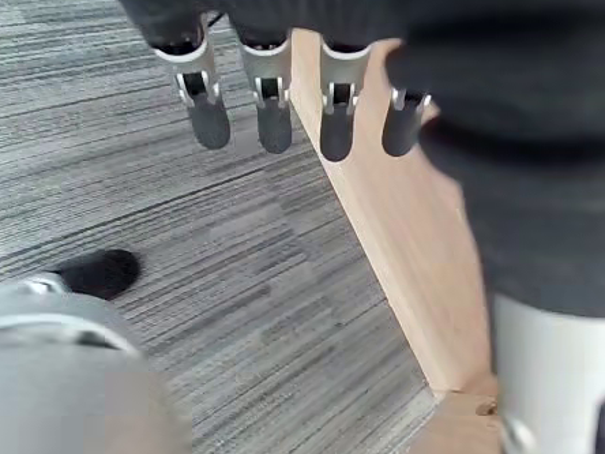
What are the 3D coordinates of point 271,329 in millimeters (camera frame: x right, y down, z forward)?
(-47, 158, 647)

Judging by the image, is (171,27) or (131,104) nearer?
(171,27)

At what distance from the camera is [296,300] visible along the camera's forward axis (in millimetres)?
673

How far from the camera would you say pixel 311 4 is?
75mm

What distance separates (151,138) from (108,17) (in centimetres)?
17.9

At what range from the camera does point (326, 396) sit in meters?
0.68

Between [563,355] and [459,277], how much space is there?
0.77 meters

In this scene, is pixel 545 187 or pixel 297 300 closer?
pixel 545 187

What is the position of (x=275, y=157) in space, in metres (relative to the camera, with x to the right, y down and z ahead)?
(-0.042, -0.110, 0.681)

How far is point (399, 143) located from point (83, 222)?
475 millimetres

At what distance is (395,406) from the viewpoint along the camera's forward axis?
0.75 meters

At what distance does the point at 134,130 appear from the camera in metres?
0.57

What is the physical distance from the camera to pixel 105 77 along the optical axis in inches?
22.35

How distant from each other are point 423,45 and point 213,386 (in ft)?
1.97

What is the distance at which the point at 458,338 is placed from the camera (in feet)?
2.50

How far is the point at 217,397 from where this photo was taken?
59.3 cm

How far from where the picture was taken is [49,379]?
182mm

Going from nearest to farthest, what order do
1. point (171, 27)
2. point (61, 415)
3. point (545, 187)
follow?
point (545, 187)
point (171, 27)
point (61, 415)

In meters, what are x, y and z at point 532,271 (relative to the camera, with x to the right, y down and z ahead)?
(0.034, 0.007, 0.065)

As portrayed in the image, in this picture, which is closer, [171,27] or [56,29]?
[171,27]

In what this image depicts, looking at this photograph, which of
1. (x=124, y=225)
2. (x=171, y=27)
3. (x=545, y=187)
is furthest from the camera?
(x=124, y=225)

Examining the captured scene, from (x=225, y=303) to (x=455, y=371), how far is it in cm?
44.5

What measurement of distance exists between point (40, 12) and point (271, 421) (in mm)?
643
